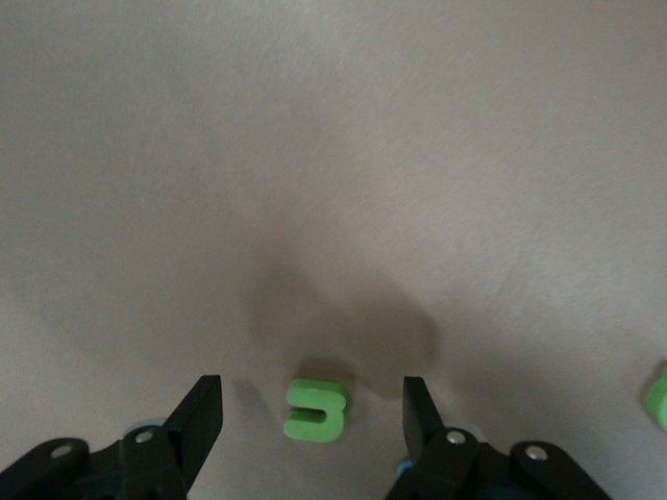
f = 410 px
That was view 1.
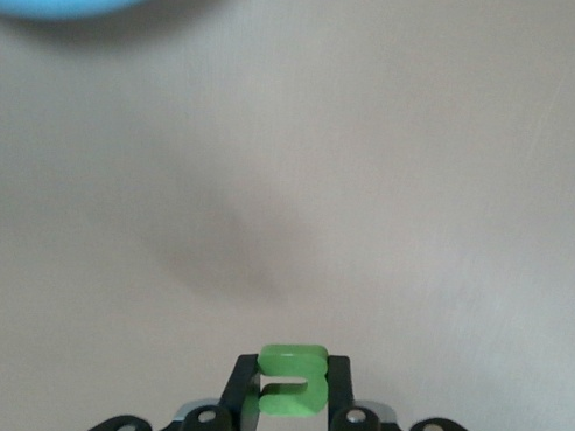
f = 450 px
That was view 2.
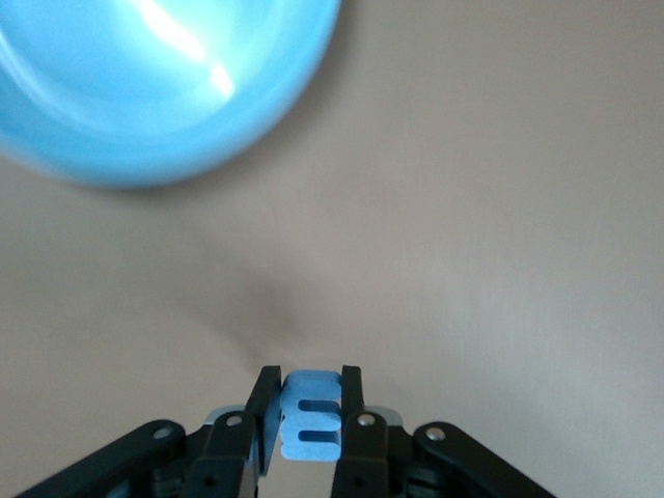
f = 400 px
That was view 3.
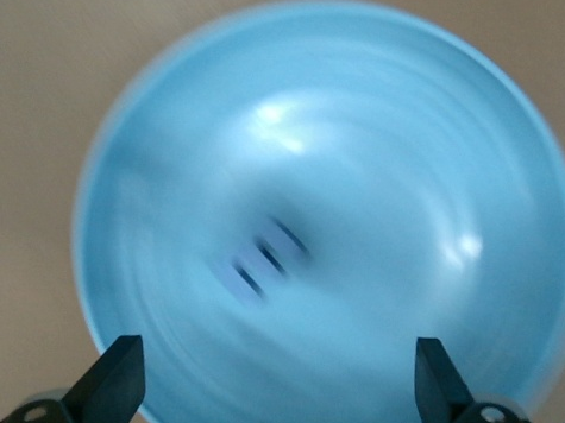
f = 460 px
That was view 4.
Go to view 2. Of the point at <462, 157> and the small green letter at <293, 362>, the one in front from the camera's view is the small green letter at <293, 362>.
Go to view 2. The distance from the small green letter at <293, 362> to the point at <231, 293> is 8.4 centimeters.
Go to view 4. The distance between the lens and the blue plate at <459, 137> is 18.0 centimeters.
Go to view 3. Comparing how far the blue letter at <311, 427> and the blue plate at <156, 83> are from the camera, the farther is the blue plate.
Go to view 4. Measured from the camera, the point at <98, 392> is 12.3 centimeters away.
